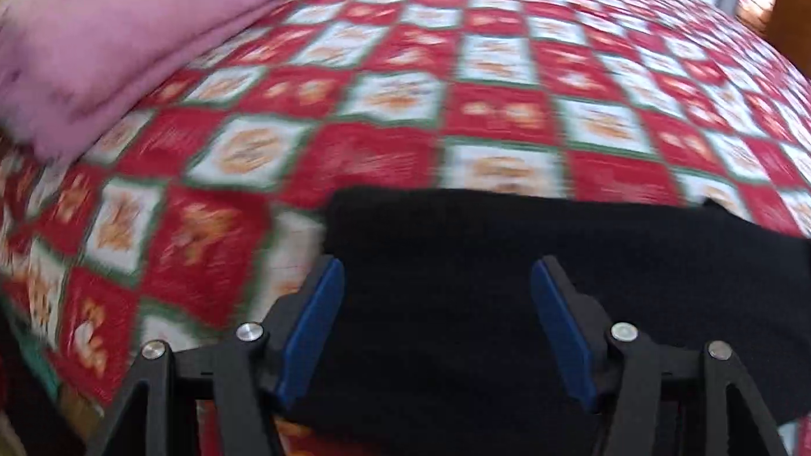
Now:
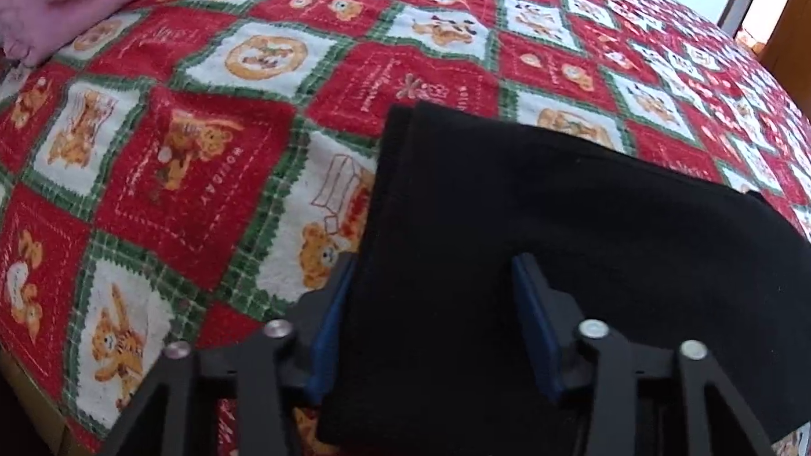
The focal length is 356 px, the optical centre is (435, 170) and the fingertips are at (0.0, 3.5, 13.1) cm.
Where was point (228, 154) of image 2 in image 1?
[229, 236]
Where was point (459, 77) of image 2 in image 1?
[402, 144]
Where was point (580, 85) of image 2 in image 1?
[524, 124]
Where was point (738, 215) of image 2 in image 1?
[686, 230]
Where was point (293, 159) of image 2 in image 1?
[273, 236]
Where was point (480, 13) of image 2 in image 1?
[436, 66]
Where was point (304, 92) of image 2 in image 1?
[279, 179]
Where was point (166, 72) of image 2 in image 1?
[176, 171]
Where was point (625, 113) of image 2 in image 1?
[568, 143]
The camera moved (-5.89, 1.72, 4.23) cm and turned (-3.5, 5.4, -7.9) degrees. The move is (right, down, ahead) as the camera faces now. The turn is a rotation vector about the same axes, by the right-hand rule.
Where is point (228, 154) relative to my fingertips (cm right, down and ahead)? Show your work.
Same point in image 1: (229, 236)
Lens distortion: too large to triangulate
Depth by eye ≈ 13.6 cm
Right of the camera ≈ -9.0 cm
Down from the camera ≈ -0.7 cm
From the fingertips = (right, down, depth) - fingertips = (-9.0, -0.7, 13.6) - (0.0, 3.5, 13.1) = (-9.0, -4.2, 0.5) cm
Between the fingers? no
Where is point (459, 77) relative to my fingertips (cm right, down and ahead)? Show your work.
Same point in image 1: (402, 144)
Lens distortion: small
Without the rotation = (402, 144) rotated by (3.5, -5.4, 7.9) degrees = (373, 115)
Shift in x = 373 - 459 = -86 px
Pixels from centre = 373 - 435 = -62 px
Depth = (focal length * move right - pixels from centre * move ahead) / shift = (356 * (-5.89) - (-62) * 4.23) / (-86) = (-2096.84 - (-262.26)) / (-86) = -1834.58 / (-86) = 21.3 cm
Right of the camera = (x - centre x) * depth / focal length = (459 - 435) * 21.3 / 356 = 1.4 cm
Down from the camera = (y - centre y) * depth / focal length = (77 - 170) * 21.3 / 356 = -5.6 cm
From the fingertips = (right, down, depth) - fingertips = (1.4, -5.6, 21.3) - (0.0, 3.5, 13.1) = (1.4, -9.1, 8.2) cm
Between the fingers? no
